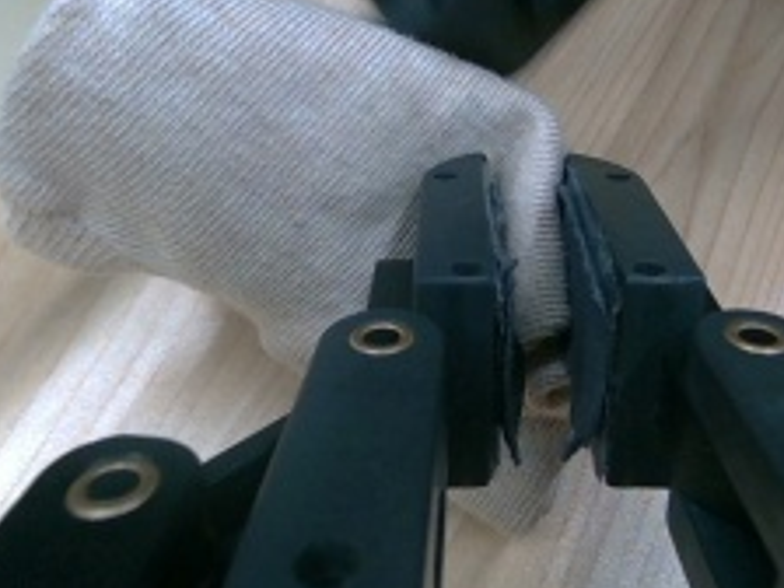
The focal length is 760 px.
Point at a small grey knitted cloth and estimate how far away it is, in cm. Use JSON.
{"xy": [239, 176], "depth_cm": 8.5}
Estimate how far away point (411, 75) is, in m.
0.087
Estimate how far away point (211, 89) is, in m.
0.080
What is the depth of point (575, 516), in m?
0.117
